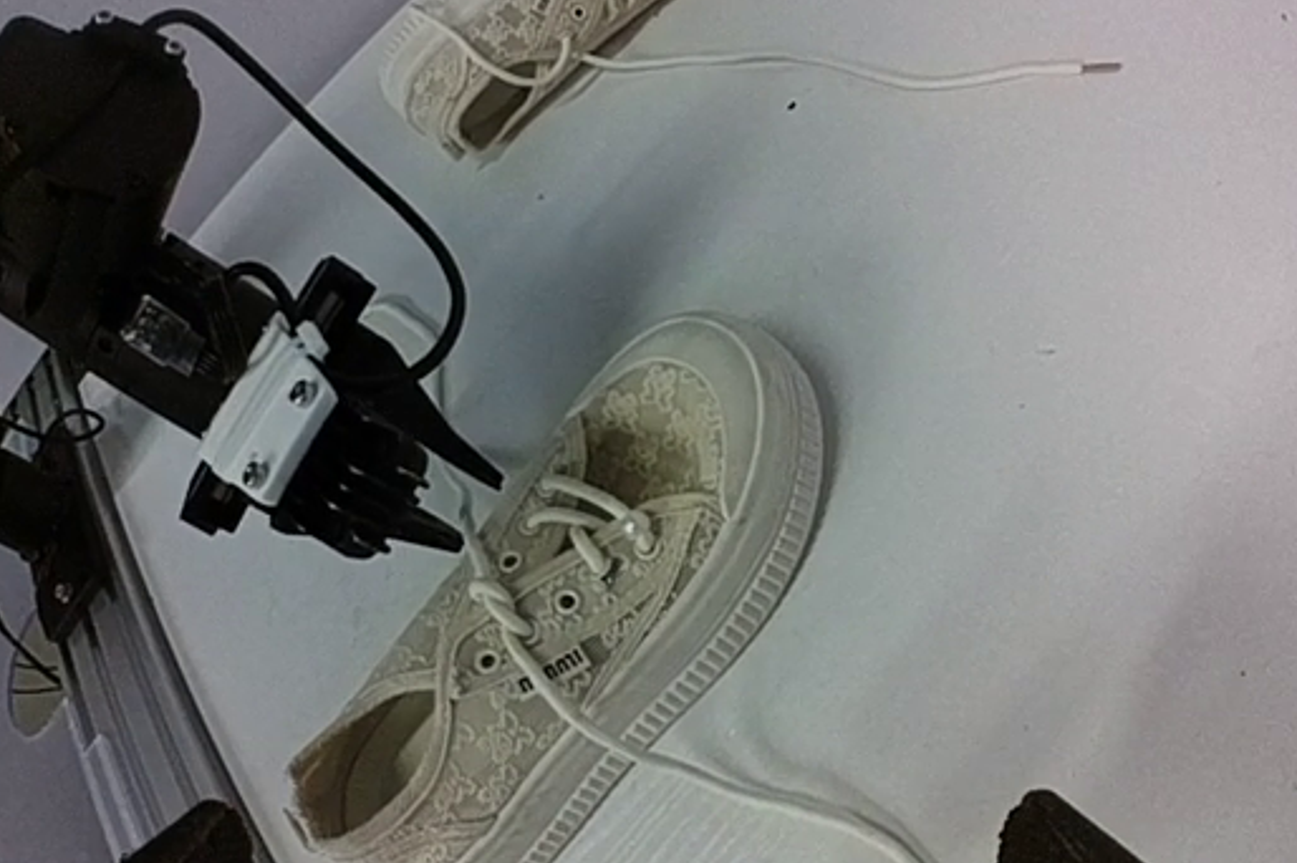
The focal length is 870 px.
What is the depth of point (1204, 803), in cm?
20.3
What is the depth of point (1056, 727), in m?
0.24
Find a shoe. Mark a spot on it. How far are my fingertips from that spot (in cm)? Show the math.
Where the fingertips would meet: pixel (646, 849), depth ~ 9.4 cm
Shoe: pixel (642, 551), depth ~ 27.7 cm
Ahead = object depth - fingertip depth = 27.7 - 9.4 = 18.3 cm
Right of the fingertips ~ 0.3 cm
Down from the fingertips ~ -0.8 cm
Straight-line distance = sqrt(ahead**2 + right**2 + down**2) = sqrt(18.3**2 + 0.3**2 + (-0.8)**2) = 18.3 cm
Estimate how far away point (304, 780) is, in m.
0.26
